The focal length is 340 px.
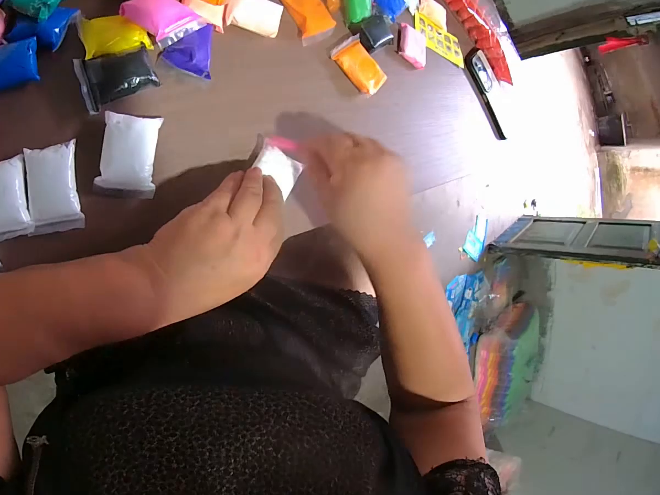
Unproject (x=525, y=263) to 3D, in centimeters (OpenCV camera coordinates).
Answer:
(120.1, 11.2, 182.0)

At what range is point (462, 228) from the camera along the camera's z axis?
1.586m

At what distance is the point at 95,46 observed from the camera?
19.8 cm

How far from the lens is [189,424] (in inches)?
7.36

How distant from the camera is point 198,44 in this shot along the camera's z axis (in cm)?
24.6

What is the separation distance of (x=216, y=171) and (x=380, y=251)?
165 mm

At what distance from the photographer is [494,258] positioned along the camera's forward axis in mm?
1779

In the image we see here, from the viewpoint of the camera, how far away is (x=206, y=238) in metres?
0.215

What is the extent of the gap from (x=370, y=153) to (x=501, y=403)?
205.0cm

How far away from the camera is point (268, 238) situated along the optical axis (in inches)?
9.75

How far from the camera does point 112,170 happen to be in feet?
0.742

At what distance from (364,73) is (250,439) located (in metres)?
0.383

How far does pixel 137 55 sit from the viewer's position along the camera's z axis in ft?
0.720

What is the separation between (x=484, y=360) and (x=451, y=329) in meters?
1.728

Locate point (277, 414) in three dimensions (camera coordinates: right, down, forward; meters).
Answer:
(-0.033, 0.119, 0.218)

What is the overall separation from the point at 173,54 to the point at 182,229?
167 mm

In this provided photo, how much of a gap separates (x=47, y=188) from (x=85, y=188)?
35 mm

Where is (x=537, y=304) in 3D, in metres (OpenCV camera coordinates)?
(1.299, 0.356, 1.791)
